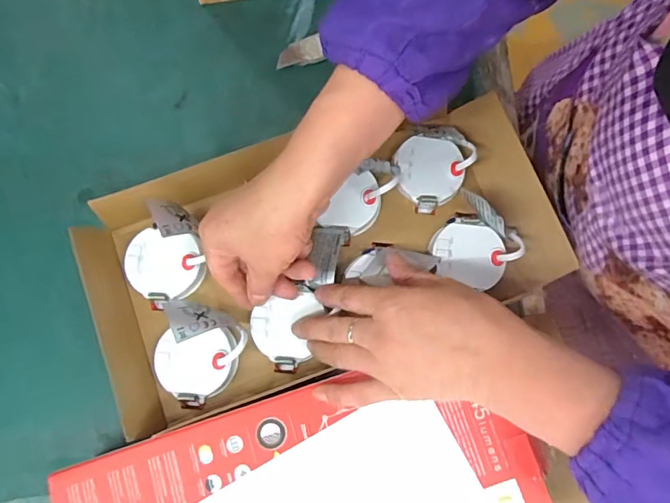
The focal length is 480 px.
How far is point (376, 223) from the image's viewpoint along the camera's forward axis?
0.411 meters

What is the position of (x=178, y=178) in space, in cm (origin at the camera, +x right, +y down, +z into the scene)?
(-12.2, -5.7, 38.1)

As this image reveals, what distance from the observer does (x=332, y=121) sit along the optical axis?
27.3cm

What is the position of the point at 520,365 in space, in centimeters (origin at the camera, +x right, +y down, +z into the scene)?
(10.2, 6.3, 26.8)

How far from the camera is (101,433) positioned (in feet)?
1.283

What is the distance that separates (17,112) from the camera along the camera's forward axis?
0.444 metres

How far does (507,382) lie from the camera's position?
273 millimetres

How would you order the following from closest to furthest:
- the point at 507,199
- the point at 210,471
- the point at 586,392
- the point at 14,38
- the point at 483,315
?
the point at 586,392, the point at 483,315, the point at 210,471, the point at 507,199, the point at 14,38

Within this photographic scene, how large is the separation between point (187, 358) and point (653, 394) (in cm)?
30.3

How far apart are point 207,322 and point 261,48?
27.1 cm

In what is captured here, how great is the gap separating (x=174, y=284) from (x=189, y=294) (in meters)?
0.018

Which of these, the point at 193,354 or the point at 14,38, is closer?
the point at 193,354

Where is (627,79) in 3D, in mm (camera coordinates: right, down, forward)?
(174, -102, 288)

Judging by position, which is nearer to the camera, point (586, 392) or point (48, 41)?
point (586, 392)

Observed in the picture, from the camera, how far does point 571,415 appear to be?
256mm

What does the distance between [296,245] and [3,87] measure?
1.146 feet

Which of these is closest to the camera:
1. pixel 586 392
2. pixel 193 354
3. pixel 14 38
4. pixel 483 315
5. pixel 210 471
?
pixel 586 392

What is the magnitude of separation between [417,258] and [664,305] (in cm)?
16.4

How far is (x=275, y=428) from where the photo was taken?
1.096 feet

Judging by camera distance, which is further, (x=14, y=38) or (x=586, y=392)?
(x=14, y=38)

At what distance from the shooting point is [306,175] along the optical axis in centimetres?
28.0

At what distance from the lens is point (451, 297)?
0.987ft

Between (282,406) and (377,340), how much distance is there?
0.087 metres
